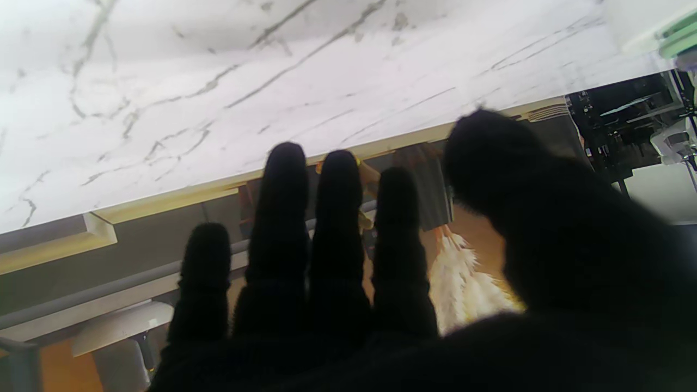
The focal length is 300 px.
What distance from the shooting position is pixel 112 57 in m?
0.116

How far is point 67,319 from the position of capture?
44.8 cm

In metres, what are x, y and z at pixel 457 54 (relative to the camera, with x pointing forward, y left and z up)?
(0.196, -0.079, 0.095)

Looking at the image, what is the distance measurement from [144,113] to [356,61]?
121mm

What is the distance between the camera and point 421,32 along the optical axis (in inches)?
6.27

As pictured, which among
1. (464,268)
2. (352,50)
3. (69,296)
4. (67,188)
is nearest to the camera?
(352,50)

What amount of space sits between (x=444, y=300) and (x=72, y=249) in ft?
2.282

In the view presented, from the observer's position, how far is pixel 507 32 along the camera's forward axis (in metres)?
0.185

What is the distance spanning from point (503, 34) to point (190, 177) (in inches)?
11.50

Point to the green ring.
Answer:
(680, 41)

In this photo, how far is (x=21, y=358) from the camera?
0.421m

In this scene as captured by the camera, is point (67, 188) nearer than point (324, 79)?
No

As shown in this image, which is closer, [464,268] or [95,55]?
[95,55]

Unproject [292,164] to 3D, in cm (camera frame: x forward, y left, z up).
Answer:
(10.6, 1.6, 1.1)

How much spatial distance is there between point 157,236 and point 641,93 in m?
3.156

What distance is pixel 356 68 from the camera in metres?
0.179

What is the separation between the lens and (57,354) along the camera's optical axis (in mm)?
437

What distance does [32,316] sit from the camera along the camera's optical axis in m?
0.434
